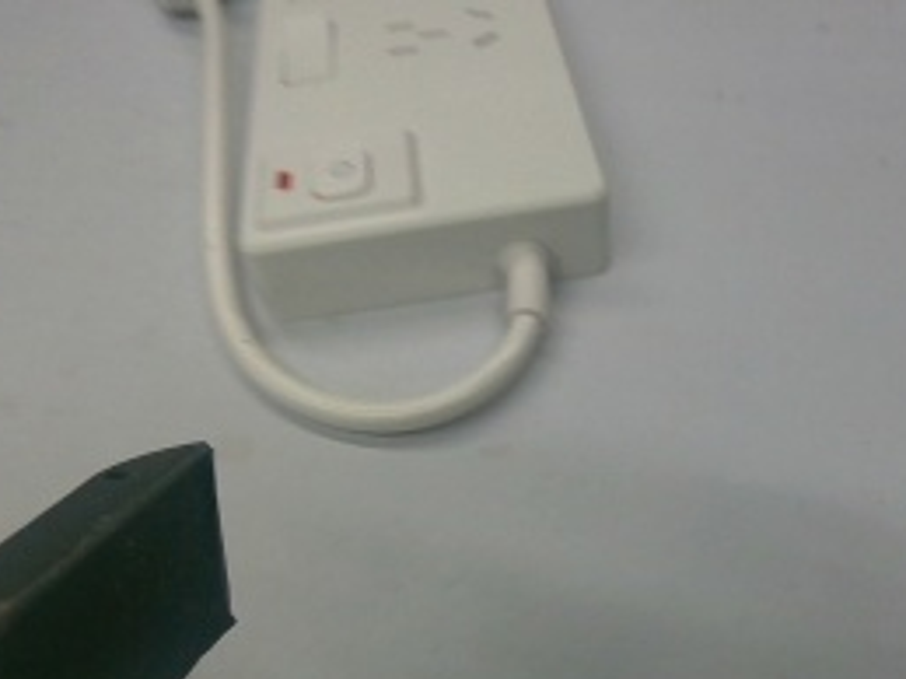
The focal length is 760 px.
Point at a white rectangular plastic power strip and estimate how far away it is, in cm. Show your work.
Position in the image: (421, 166)
Edge pixels: (246, 159), (596, 159)
Size in the image = 596 - 246 = 350 px
Actual size ≈ 8.7 cm
Distance from the camera = focal length · actual size / size in the image = 760 · 8.7 / 350 = 18.9 cm
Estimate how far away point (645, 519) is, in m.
0.15
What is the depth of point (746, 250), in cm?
19.4
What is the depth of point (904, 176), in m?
0.21
